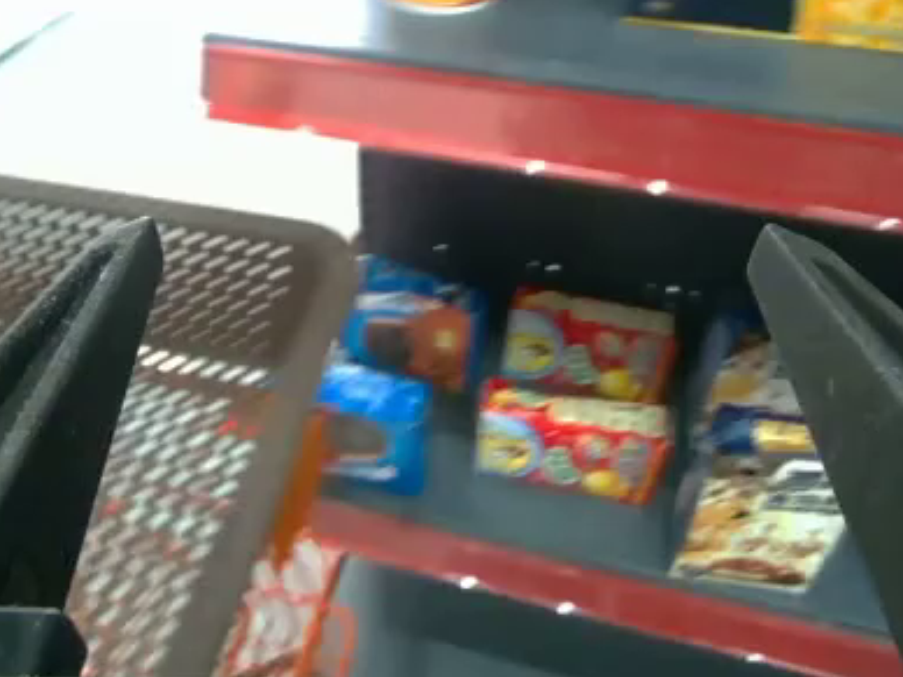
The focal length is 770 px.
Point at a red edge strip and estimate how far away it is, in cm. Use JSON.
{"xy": [857, 177], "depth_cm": 33.8}
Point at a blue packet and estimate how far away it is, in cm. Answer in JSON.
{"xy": [373, 408], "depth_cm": 60.4}
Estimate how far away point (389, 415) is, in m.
0.60
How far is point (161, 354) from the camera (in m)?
0.37
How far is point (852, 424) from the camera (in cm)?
9.6
